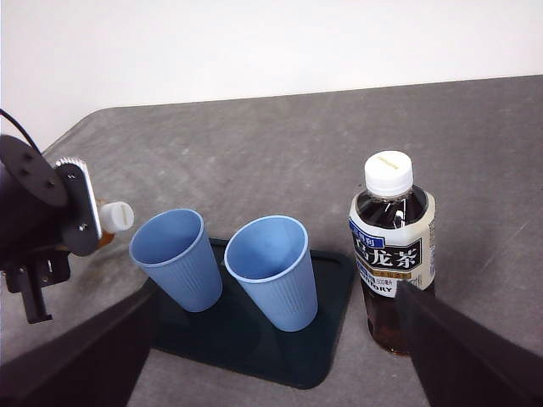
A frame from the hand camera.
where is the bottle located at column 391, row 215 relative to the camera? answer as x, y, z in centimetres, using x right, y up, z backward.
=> (7.6, -0.9, -25.8)
